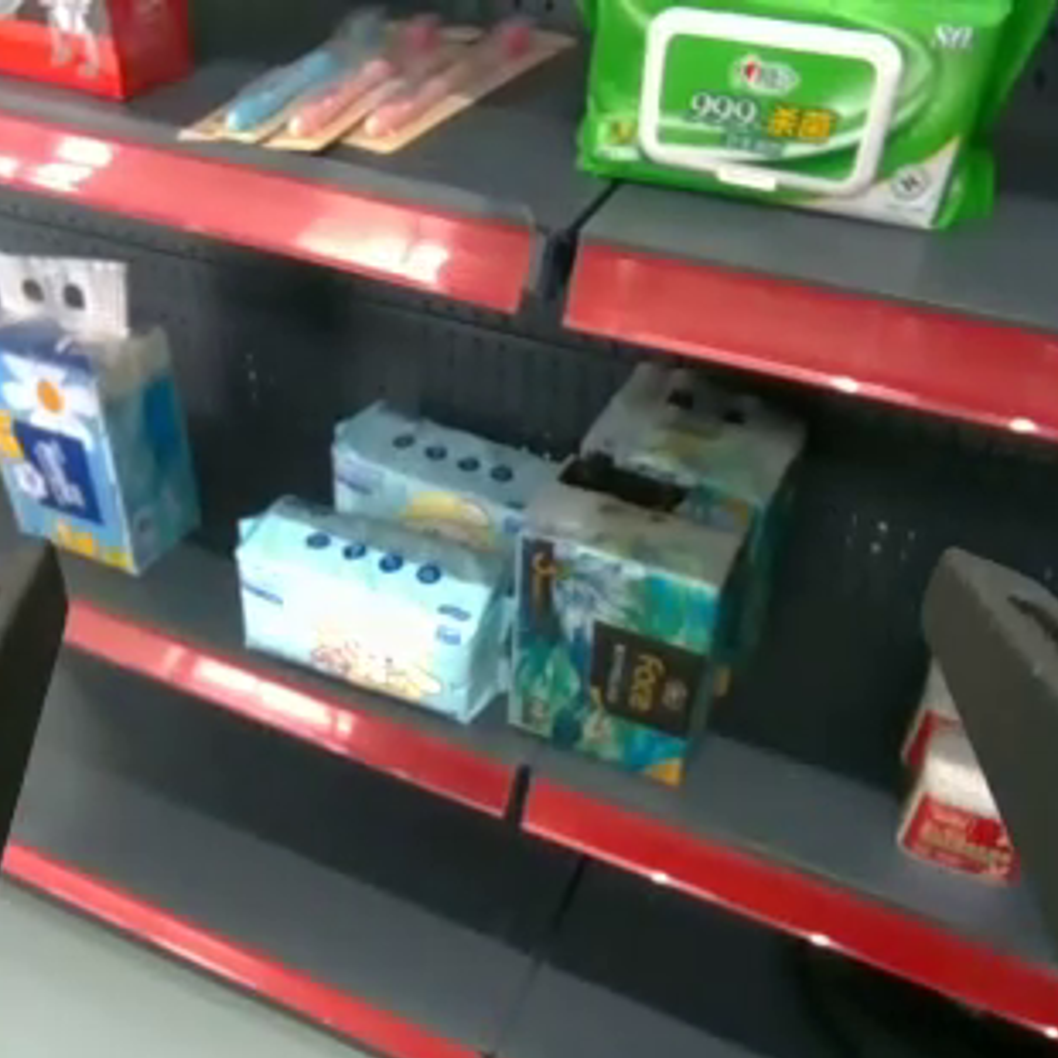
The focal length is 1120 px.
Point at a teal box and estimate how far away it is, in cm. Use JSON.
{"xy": [370, 598], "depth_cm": 84.4}
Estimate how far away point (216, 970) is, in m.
1.267
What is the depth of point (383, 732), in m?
0.878
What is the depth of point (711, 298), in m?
0.511
